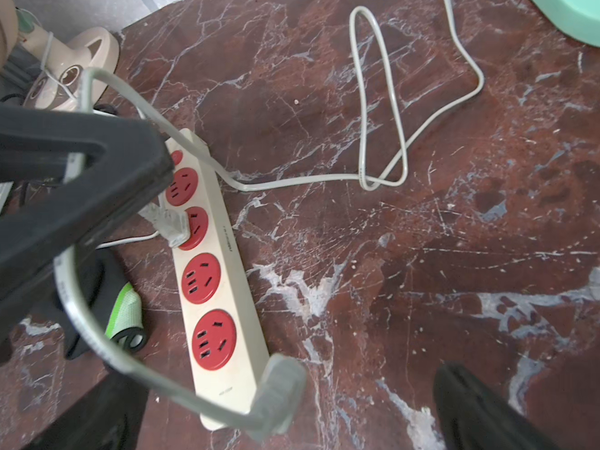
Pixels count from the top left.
Query: Would the gripper still be short of the power strip at (227, 346) after advancing 200 millimetres in the direction it points? Reply YES or NO.
Result: NO
Query: Is the power strip at (227, 346) to your left, gripper-wise? Reply YES or NO.
Result: YES
